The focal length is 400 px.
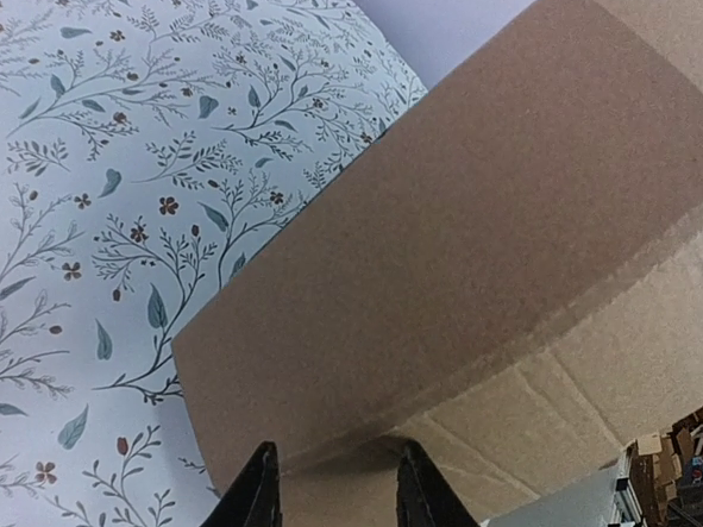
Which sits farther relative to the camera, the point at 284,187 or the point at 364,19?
the point at 364,19

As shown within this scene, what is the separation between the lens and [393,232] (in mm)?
115

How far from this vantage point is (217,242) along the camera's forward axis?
31.0 cm

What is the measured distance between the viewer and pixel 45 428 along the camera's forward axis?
18.2 cm

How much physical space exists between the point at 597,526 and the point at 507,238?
0.757m

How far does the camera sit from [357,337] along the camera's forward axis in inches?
4.32

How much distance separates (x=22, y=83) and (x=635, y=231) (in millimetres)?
397

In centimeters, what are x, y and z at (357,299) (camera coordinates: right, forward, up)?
(0.2, 11.5, -1.0)

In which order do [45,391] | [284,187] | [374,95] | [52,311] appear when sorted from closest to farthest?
[45,391]
[52,311]
[284,187]
[374,95]

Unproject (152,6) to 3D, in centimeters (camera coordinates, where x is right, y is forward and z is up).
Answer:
(-22.0, 35.2, 28.6)

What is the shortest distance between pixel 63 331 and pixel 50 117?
0.570 feet

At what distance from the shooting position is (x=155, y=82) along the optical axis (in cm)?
32.3

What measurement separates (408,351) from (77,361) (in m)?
0.223

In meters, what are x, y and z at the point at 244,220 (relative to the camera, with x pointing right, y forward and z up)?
(-0.091, 0.334, 0.036)

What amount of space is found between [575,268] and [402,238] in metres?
0.049

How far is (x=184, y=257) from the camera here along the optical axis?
0.287 m

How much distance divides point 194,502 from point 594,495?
2.195 ft

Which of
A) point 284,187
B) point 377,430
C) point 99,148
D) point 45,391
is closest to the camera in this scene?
point 377,430

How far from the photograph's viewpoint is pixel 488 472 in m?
0.104

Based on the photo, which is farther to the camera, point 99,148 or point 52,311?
point 99,148

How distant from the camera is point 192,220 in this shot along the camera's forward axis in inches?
11.87

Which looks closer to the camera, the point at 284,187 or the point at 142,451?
the point at 142,451

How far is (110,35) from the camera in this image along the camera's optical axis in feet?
1.003
